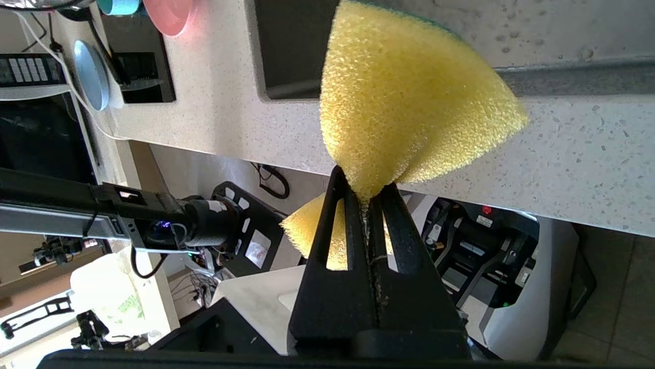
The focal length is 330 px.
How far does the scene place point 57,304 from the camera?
1917 mm

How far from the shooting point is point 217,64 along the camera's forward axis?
0.559m

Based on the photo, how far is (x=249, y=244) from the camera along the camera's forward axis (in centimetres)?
63.1

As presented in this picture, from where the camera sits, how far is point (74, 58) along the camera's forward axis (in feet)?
3.410

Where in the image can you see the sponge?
(405, 108)

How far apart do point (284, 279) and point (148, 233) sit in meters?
0.263

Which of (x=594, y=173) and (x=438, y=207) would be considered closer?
(x=594, y=173)

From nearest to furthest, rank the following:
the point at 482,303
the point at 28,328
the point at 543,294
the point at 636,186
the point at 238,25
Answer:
the point at 636,186 < the point at 238,25 < the point at 543,294 < the point at 482,303 < the point at 28,328

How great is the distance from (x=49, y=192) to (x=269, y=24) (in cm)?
36.2

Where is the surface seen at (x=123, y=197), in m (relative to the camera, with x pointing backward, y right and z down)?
(-0.483, -0.304, 0.022)

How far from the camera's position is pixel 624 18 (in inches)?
14.80

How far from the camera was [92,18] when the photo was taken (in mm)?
857

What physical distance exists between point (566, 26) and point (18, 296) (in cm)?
355.7

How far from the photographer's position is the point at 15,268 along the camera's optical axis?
245.5 cm

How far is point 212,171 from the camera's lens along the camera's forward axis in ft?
8.144

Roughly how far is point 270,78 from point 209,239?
0.311 m

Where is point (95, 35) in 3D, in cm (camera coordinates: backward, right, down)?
(-87.7, -62.7, -39.2)

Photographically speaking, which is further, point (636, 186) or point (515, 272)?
point (515, 272)
